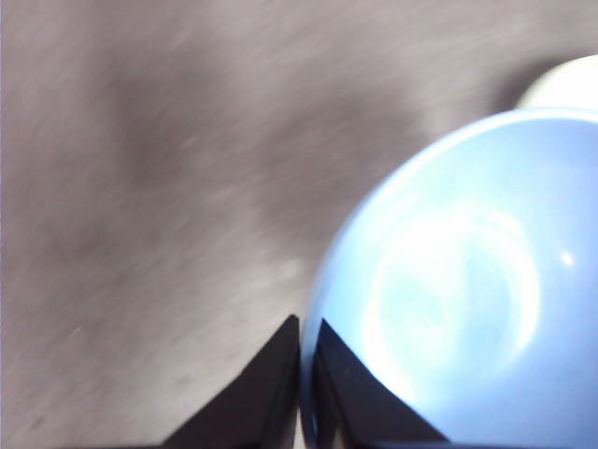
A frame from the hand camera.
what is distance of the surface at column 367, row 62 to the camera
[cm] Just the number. 28.4
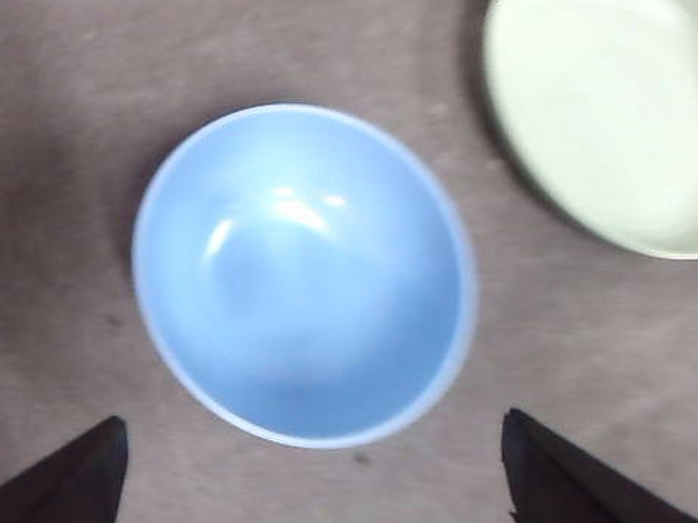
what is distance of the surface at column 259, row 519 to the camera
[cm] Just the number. 27.9
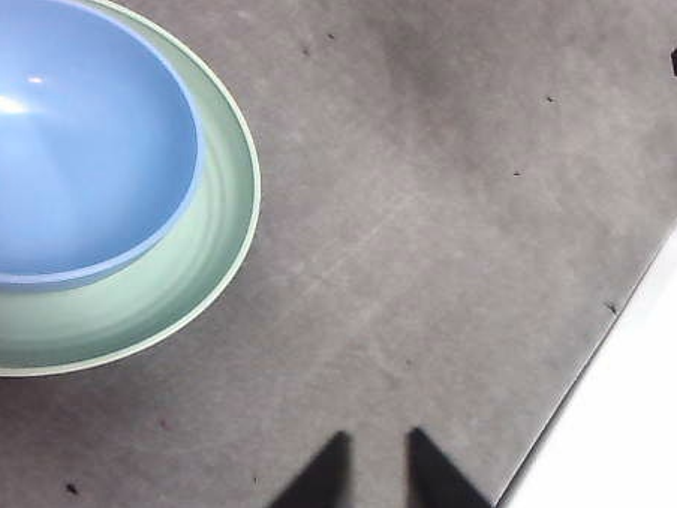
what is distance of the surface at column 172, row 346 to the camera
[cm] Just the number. 31.8
